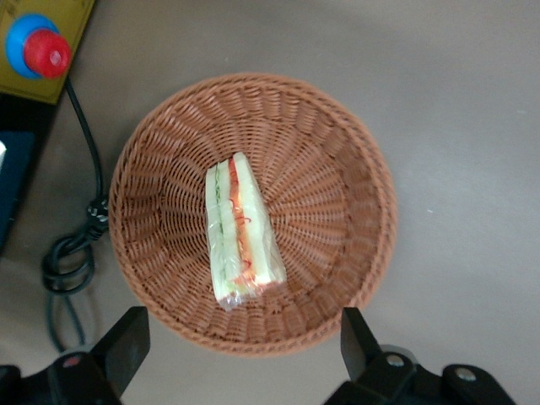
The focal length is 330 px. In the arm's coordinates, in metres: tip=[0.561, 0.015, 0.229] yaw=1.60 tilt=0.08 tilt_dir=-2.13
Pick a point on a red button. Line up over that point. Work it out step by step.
Red button: pixel (47, 52)
Going straight down, the gripper lands at: (266, 252)
Offset right in the image ≈ -0.200 m
Offset up in the image ≈ 0.177 m
Image right, in the arm's axes = (cos(yaw), sin(yaw)) = (cos(1.60), sin(1.60)) = (-0.029, 1.000)
Image up, in the arm's axes = (-sin(yaw), cos(yaw)) = (-1.000, -0.029)
Move = offset right × image right + offset up × image up = -0.200 × (-0.029, 1.000) + 0.177 × (-1.000, -0.029) = (-0.171, -0.205) m
Goal = tip + move = (0.561, 0.015) + (-0.171, -0.205) = (0.390, -0.190) m
Length of the move = √((-0.171)² + (-0.205)²) = 0.267 m
Lined up to begin with (within 0.02 m)? 0.267 ≥ 0.02, so no
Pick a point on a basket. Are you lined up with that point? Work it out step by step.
Basket: pixel (317, 162)
Going straight down, the gripper lands at: (266, 252)
Offset right in the image ≈ 0.049 m
Offset up in the image ≈ 0.076 m
Image right, in the arm's axes = (cos(yaw), sin(yaw)) = (cos(1.60), sin(1.60)) = (-0.029, 1.000)
Image up, in the arm's axes = (-sin(yaw), cos(yaw)) = (-1.000, -0.029)
Move = offset right × image right + offset up × image up = 0.049 × (-0.029, 1.000) + 0.076 × (-1.000, -0.029) = (-0.077, 0.047) m
Goal = tip + move = (0.561, 0.015) + (-0.077, 0.047) = (0.484, 0.062) m
Length of the move = √((-0.077)² + 0.047²) = 0.090 m
Lined up (within 0.02 m)? 0.090 ≥ 0.02, so no
